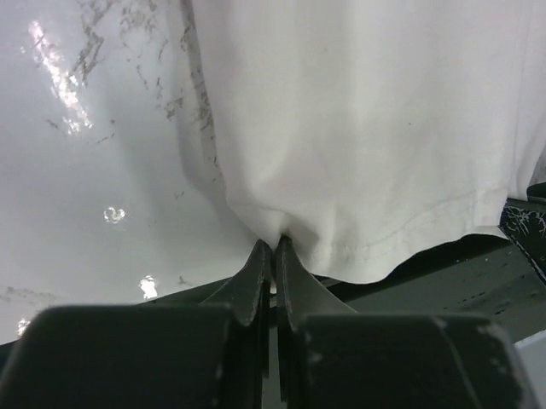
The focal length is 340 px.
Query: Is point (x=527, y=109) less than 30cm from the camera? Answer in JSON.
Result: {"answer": true}
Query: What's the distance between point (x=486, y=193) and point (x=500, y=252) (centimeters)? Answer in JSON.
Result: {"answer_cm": 6.5}
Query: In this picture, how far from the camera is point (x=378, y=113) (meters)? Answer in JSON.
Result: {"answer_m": 0.134}
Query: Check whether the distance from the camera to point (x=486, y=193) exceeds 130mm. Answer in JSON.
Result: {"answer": true}
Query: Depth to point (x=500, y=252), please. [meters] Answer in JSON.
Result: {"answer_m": 0.216}
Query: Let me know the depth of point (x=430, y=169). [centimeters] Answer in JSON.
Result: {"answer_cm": 15.8}
